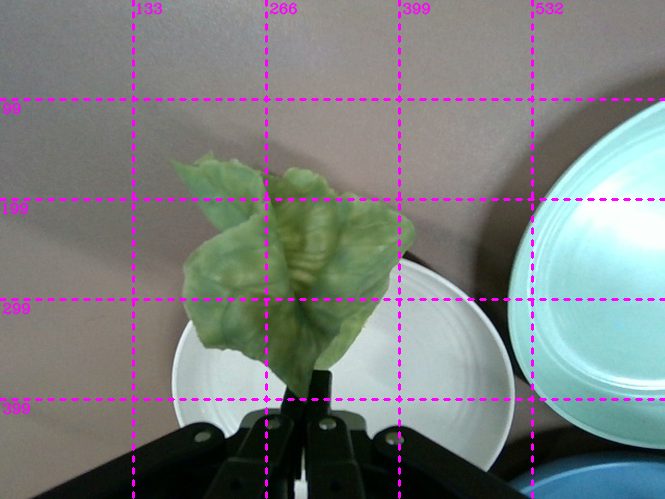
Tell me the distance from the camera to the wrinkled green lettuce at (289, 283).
13.9 centimetres or so.

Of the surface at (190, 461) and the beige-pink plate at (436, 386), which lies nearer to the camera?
The nearer one is the surface at (190, 461).

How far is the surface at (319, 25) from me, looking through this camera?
Maybe 19.3 centimetres.

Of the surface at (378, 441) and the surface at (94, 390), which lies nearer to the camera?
I'd say the surface at (378, 441).

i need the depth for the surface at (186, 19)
Roughly 19.5 centimetres.

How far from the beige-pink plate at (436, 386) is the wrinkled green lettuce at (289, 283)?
Close to 14.9 centimetres.

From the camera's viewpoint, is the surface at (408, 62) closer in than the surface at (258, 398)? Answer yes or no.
Yes

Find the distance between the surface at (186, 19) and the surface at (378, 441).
I get 20.5 centimetres.

